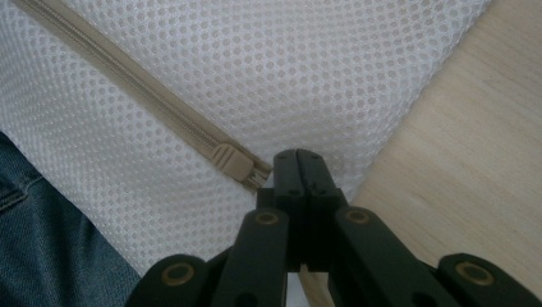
Tell which is farther away: the spot at x=312, y=264 or the zipper slider at x=230, y=160. Answer in a sentence.
As for the spot at x=312, y=264 and the zipper slider at x=230, y=160, the farther away is the zipper slider at x=230, y=160.
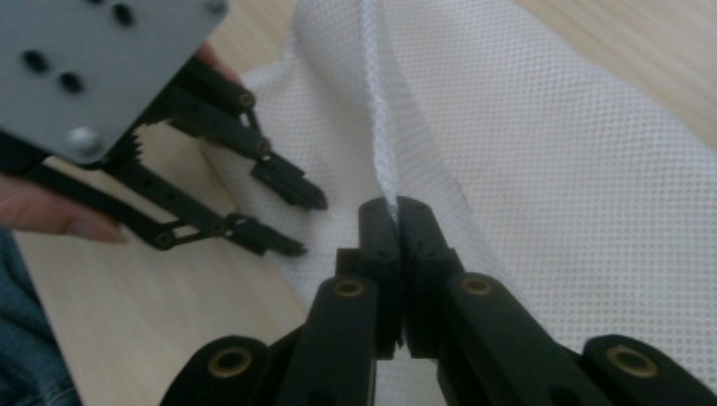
Tell which is farther away: the spot at x=21, y=164 or the spot at x=618, y=305. Answer in a sentence.
As for the spot at x=21, y=164 and the spot at x=618, y=305, the farther away is the spot at x=618, y=305.
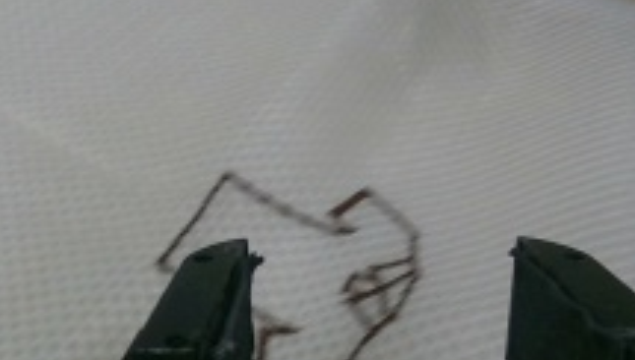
Tell which is farther away: the spot at x=252, y=210 or the spot at x=618, y=54. Answer in a sentence.
As for the spot at x=252, y=210 and the spot at x=618, y=54, the farther away is the spot at x=618, y=54.
